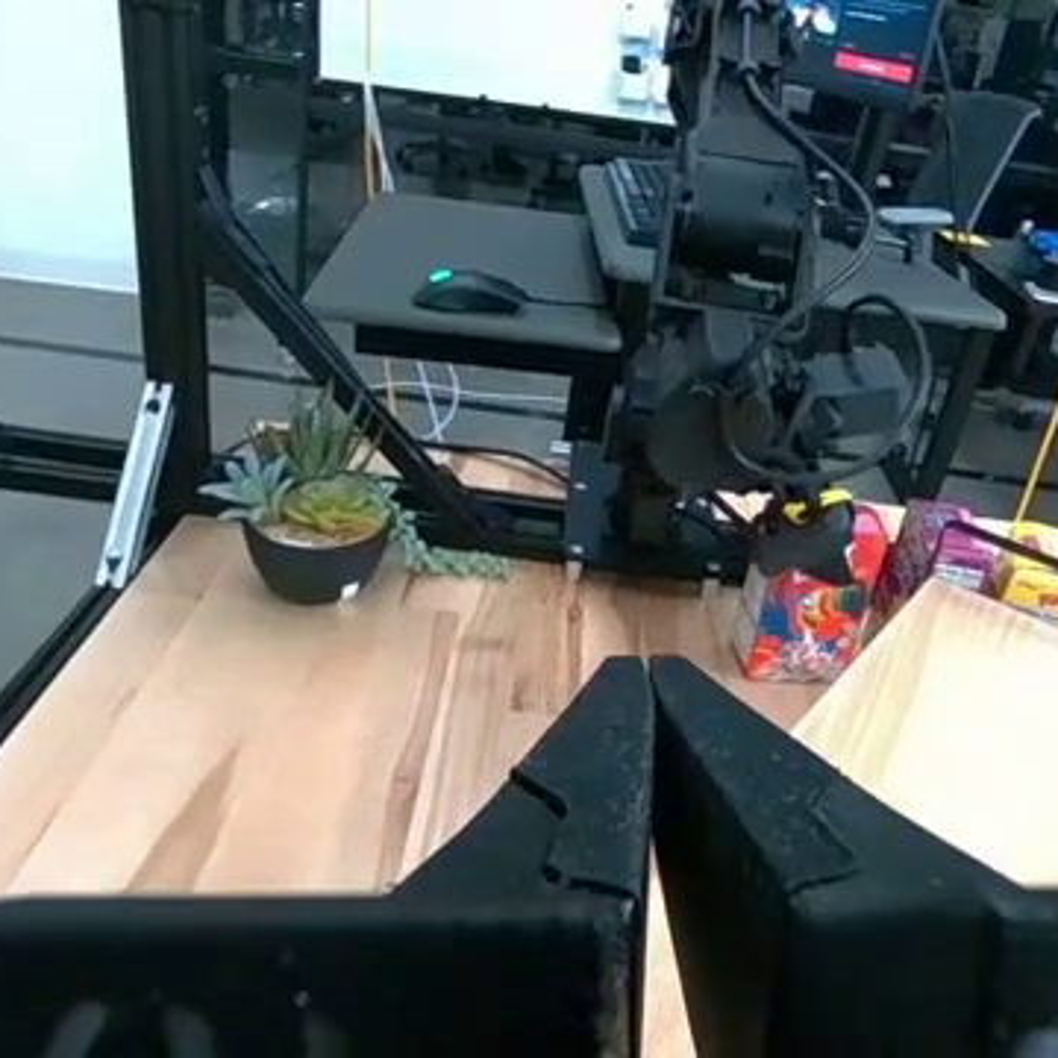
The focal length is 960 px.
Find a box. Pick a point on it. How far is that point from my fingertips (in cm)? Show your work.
Where the fingertips would meet: at (656, 693), depth: about 10.9 cm
Box: at (797, 630), depth: about 64.4 cm
Ahead = object depth - fingertip depth = 64.4 - 10.9 = 53.5 cm
Right of the fingertips: about 14.8 cm
Down from the fingertips: about 4.9 cm
Distance = sqrt(ahead^2 + right^2 + down^2) = sqrt(53.5^2 + 14.8^2 + 4.9^2) = 55.7 cm
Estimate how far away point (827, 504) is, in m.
0.52
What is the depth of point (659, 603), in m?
0.73
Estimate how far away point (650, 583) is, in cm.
75.2
